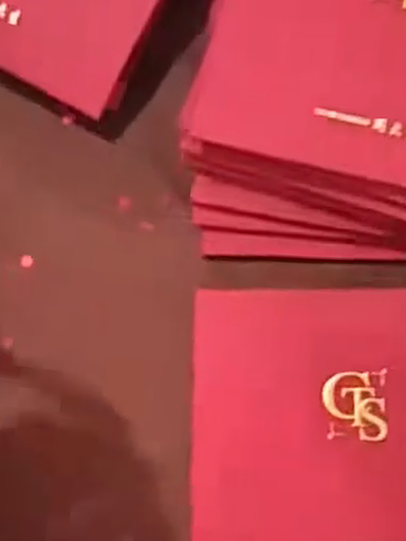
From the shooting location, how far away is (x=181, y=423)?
328 millimetres

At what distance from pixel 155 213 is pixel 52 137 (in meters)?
0.060

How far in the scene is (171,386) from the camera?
13.09 inches

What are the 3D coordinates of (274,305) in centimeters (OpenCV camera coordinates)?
(3.1, 1.6, 33.5)

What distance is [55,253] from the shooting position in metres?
0.360

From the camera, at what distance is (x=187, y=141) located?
1.103ft

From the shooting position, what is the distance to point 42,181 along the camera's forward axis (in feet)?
1.210

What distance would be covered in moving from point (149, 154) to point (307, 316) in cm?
10.5

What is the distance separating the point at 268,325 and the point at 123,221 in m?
0.083

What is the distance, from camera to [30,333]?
35.0 cm

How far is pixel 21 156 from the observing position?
37.2cm

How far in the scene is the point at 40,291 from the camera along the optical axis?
35.6cm

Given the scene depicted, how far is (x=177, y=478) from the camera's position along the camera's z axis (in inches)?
12.75

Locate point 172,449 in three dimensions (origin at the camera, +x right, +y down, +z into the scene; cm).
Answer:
(-1.3, 7.8, 32.7)

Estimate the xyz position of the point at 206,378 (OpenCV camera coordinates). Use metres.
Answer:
(0.002, 0.047, 0.330)

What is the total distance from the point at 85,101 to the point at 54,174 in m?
0.036

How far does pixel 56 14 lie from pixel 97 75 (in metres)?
0.033

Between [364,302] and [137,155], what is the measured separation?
0.406 ft
